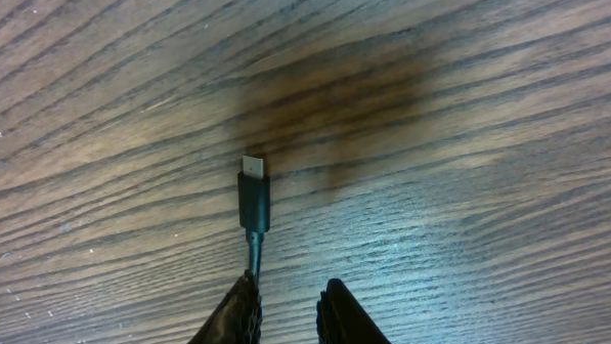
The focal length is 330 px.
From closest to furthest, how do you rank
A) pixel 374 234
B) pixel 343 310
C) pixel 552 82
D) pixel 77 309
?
1. pixel 343 310
2. pixel 552 82
3. pixel 374 234
4. pixel 77 309

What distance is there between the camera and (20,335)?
16.0cm

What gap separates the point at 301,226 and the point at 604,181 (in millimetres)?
100

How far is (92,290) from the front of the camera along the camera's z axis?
145mm

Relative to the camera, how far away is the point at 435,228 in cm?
11.8

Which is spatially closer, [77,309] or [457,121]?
[457,121]

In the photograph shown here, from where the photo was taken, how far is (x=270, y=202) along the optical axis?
4.76 inches

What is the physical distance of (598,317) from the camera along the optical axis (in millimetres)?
125

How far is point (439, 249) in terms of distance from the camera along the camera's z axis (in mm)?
121

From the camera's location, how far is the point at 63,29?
0.106m

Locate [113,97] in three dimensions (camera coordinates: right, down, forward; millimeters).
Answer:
(-67, -26, 112)

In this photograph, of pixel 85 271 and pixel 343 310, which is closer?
pixel 343 310

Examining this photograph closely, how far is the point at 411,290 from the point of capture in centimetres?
12.9

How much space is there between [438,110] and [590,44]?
0.043 meters

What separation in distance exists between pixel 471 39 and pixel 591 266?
9.2 cm

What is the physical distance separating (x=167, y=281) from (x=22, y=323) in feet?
0.285

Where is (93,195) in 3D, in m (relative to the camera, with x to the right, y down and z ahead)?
(-0.083, 0.009, 0.127)

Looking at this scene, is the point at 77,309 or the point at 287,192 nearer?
the point at 287,192

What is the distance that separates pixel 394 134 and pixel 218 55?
6.2 cm

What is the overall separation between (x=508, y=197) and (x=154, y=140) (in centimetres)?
12.4

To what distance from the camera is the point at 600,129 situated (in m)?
0.102

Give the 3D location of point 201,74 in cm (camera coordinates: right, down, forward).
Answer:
(-3.4, -3.2, 10.7)

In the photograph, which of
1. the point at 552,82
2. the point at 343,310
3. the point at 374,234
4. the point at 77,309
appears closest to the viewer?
the point at 343,310
